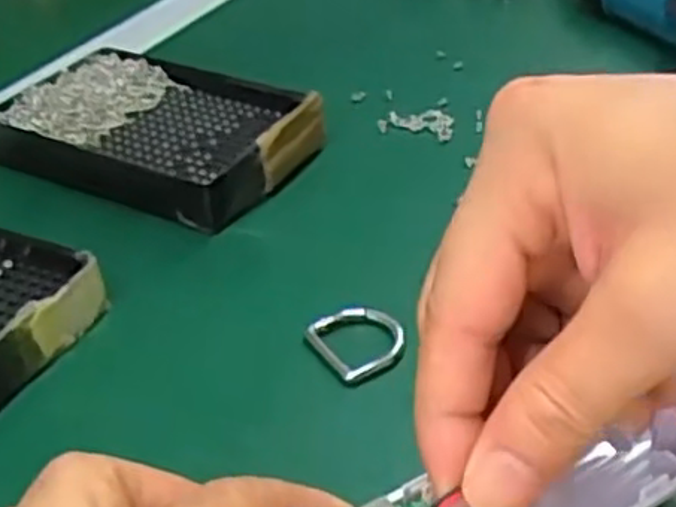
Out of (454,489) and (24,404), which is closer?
(454,489)

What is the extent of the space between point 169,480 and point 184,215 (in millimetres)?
185

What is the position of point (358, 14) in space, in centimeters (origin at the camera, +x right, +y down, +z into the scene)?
(1.4, -15.5, 60.6)

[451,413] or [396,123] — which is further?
[396,123]

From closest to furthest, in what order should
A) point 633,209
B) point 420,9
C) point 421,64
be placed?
point 633,209 → point 421,64 → point 420,9

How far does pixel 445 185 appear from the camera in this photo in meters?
0.429

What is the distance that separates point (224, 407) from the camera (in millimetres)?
325

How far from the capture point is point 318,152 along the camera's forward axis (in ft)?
1.482

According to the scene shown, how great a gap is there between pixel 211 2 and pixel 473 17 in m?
0.178

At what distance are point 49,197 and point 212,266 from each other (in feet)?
0.332

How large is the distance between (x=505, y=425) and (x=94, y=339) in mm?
185

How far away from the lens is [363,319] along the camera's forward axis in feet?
1.131

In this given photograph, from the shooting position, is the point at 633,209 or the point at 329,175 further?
the point at 329,175

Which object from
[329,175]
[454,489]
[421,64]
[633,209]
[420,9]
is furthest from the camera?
[420,9]

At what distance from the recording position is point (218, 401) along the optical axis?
0.327 metres

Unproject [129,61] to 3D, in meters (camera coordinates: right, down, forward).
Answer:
(-0.106, -0.097, 0.480)

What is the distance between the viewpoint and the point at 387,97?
1.606 ft

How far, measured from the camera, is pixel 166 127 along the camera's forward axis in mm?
446

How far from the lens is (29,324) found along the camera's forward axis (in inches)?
12.63

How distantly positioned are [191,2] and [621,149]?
0.495m

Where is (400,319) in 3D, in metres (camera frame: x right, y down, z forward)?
(0.024, 0.025, 0.348)

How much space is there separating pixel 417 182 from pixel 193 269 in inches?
4.60

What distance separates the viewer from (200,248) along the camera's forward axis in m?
0.390
